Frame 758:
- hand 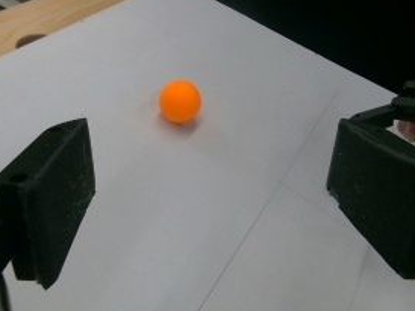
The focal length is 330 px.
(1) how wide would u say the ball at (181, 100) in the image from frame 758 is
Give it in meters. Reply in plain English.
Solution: roughly 0.039 meters
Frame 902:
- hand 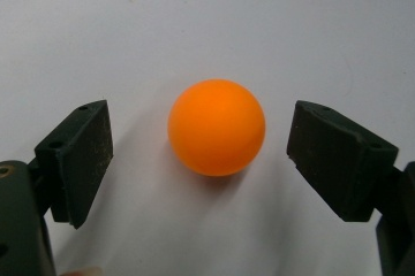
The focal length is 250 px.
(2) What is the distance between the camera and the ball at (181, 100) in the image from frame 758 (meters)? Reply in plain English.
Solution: The depth is 0.297 meters.
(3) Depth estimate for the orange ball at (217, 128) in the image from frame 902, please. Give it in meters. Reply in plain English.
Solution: Approximately 0.088 meters.
